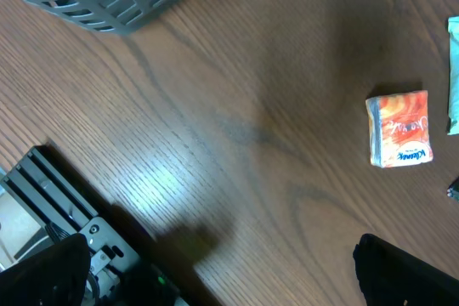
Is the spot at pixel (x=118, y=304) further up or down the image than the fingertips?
down

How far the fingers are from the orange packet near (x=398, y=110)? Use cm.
25.9

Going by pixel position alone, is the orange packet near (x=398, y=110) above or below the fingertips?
above

